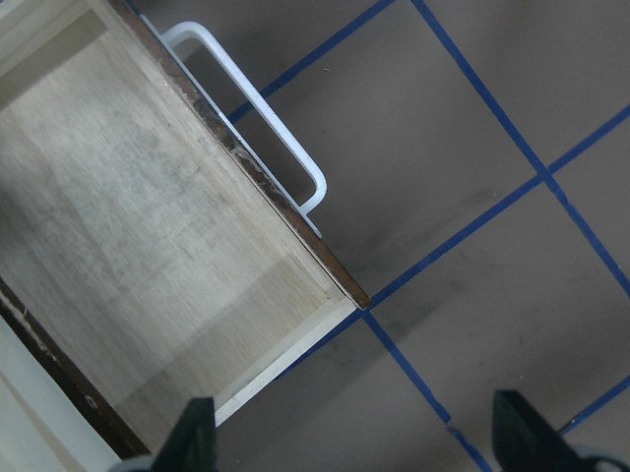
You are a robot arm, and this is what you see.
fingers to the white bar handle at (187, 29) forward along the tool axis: 7.4 in.
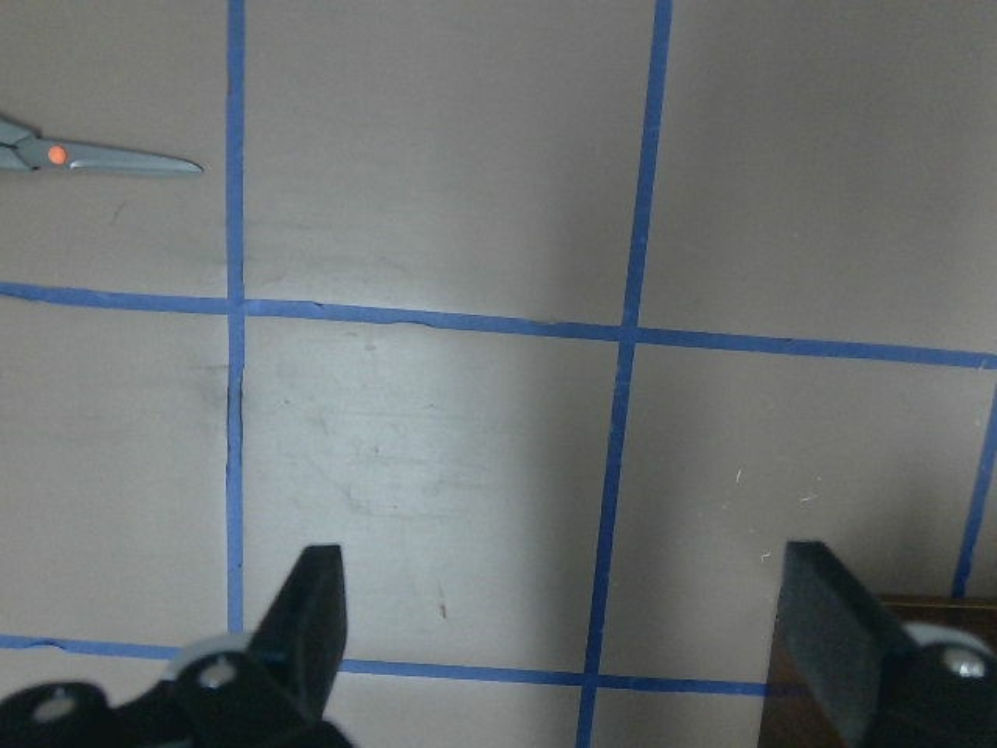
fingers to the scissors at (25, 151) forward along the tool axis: 11.1 in.
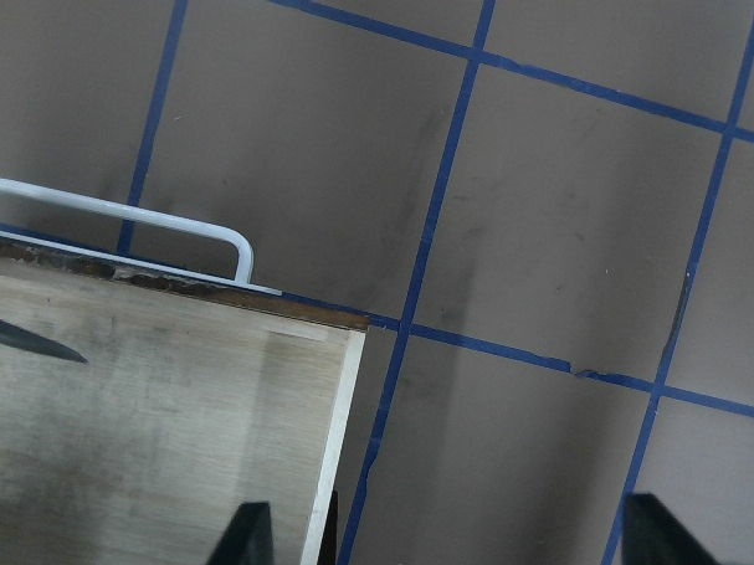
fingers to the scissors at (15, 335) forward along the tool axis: 8.0 in.
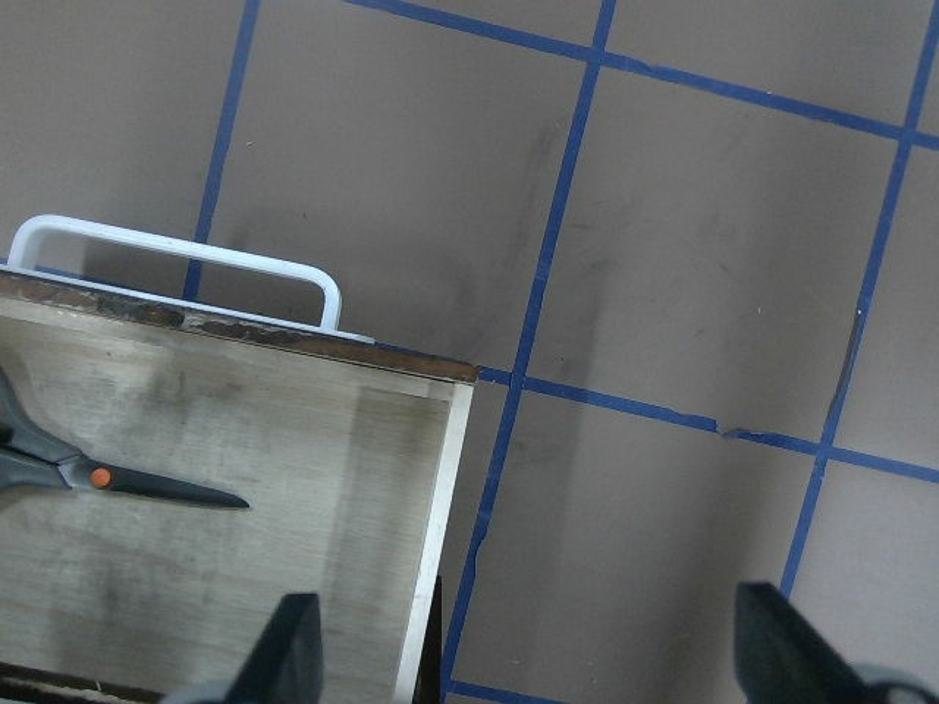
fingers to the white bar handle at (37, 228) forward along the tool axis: 7.4 in.
